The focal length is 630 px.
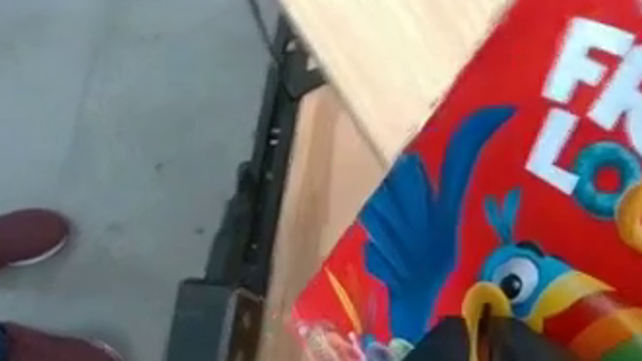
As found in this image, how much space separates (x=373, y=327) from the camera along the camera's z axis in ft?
0.435

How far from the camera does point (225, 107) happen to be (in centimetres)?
129.3

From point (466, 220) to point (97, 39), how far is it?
4.556 feet

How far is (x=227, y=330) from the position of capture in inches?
10.63

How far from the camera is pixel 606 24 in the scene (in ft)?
0.279

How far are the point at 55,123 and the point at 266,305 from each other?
114.2 cm

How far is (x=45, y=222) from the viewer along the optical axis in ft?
4.151

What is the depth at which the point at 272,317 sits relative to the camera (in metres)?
0.321

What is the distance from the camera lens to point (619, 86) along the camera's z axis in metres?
0.085

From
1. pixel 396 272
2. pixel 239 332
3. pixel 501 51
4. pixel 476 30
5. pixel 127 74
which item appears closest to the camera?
pixel 501 51

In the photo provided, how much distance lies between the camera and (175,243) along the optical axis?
4.056ft

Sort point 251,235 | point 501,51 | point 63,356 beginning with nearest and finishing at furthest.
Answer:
1. point 501,51
2. point 251,235
3. point 63,356

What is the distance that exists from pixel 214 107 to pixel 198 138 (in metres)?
0.069

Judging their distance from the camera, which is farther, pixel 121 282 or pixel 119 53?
pixel 119 53

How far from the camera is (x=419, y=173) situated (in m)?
0.113

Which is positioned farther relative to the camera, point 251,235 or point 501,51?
point 251,235

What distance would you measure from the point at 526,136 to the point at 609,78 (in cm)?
1.6

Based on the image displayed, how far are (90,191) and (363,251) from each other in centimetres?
124.2

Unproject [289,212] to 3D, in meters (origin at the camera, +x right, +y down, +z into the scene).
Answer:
(-0.015, 0.017, 0.337)

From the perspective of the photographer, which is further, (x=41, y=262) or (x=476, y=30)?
(x=41, y=262)

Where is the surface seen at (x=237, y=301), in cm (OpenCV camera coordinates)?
(-3.5, 5.3, 27.8)

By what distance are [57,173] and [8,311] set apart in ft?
0.892

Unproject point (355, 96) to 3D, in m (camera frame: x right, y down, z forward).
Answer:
(0.011, -0.025, 0.191)
